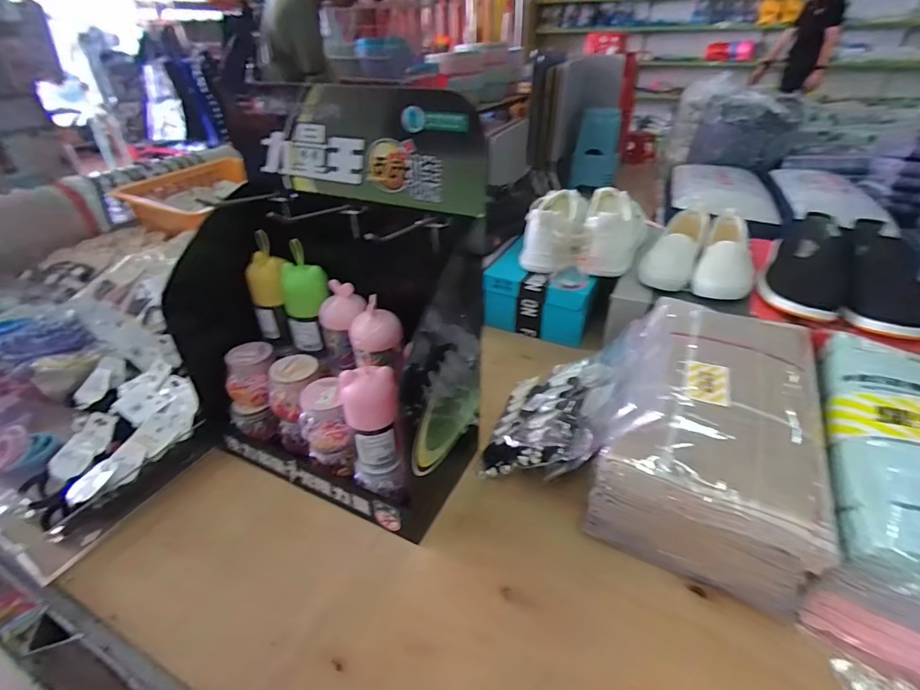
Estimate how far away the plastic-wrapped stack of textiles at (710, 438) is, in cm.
49.3
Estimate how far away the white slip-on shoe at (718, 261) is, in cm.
71.9
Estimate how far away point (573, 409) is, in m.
0.488
